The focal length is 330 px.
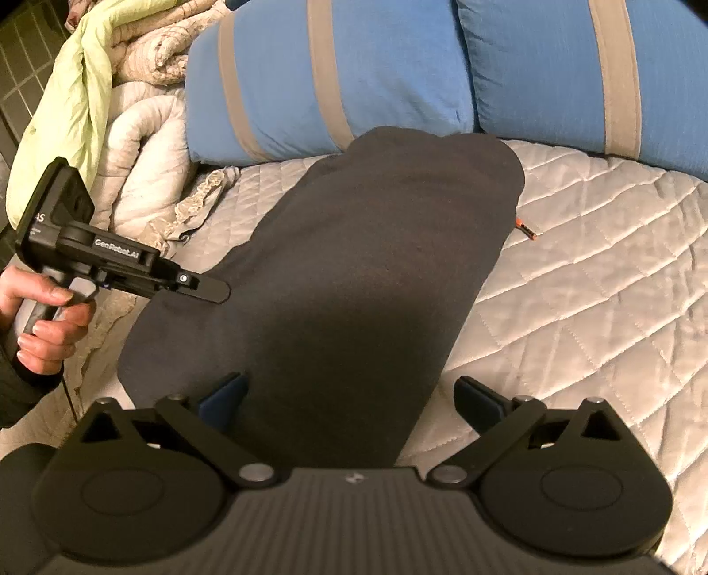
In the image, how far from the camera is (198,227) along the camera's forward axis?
1.683 ft

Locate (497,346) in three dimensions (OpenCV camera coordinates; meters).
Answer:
(0.091, 0.029, 0.191)

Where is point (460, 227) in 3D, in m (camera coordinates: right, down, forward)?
(0.054, -0.037, 0.156)

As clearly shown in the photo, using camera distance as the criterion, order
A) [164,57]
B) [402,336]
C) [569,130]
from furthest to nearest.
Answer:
1. [164,57]
2. [569,130]
3. [402,336]

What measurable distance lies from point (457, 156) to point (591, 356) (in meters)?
0.143

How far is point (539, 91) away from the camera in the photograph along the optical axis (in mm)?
248

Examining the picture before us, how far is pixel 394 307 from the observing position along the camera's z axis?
0.136 m

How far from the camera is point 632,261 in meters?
0.182

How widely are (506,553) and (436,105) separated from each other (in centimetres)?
39.6

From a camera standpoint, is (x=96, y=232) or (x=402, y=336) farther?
(x=96, y=232)

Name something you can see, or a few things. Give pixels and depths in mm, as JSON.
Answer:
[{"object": "quilted bed cover", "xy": [598, 274], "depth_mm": 191}, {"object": "blue striped pillows", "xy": [398, 67], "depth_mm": 315}]

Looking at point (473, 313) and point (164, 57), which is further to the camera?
point (164, 57)

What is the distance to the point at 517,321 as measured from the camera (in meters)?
0.197

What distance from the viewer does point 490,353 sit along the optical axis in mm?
189

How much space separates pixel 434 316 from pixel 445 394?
0.067m

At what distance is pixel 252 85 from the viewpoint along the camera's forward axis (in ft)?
1.444

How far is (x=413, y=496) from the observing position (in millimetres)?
49

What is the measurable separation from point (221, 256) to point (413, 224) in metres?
0.313
